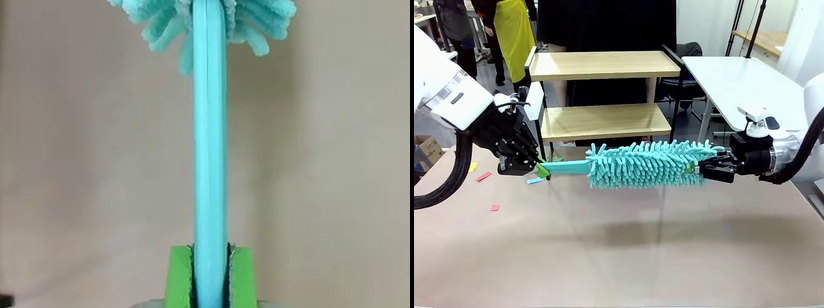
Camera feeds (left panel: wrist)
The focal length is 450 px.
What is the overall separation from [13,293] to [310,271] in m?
0.273

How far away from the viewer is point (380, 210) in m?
0.351

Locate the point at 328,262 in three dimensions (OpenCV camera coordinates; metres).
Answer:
(0.100, 0.088, 0.352)

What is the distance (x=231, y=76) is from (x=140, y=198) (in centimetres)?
13.2

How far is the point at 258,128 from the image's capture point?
0.379m

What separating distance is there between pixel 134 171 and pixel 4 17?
0.231 meters

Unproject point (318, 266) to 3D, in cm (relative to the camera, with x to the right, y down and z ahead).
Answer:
(9.2, 9.1, 35.2)

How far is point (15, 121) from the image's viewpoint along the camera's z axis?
41.8 cm

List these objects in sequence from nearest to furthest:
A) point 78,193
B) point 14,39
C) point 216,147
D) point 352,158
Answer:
point 216,147 → point 352,158 → point 78,193 → point 14,39

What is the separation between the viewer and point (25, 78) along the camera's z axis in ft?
1.392

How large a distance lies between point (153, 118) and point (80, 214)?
0.357 feet

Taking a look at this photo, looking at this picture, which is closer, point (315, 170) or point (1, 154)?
point (315, 170)

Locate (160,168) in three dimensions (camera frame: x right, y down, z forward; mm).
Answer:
(-38, 13, 386)

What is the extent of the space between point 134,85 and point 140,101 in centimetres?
1.7

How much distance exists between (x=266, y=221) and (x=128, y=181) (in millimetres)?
122

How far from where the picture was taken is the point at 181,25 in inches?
6.06

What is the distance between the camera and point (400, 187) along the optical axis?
13.84 inches

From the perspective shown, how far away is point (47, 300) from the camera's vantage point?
1.260ft

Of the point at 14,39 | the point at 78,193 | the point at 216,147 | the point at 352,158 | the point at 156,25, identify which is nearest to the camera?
the point at 216,147

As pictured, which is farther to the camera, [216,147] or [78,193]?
[78,193]

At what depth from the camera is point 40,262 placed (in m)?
0.391

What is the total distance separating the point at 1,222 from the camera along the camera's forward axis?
404 mm

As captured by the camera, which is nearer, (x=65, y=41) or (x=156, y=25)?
(x=156, y=25)
